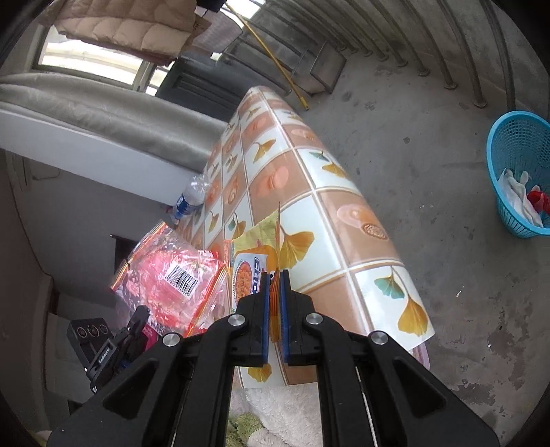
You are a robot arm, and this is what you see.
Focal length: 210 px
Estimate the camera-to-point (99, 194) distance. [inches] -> Depth: 65.9 inches.
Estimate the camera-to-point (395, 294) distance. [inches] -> Depth: 5.5 inches.
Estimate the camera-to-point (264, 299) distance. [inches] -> Depth: 3.7 inches.
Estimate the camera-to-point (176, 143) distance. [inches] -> Depth: 35.1 inches.
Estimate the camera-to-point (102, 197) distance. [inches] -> Depth: 67.7 inches.
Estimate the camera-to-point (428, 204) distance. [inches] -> Depth: 19.8 inches.
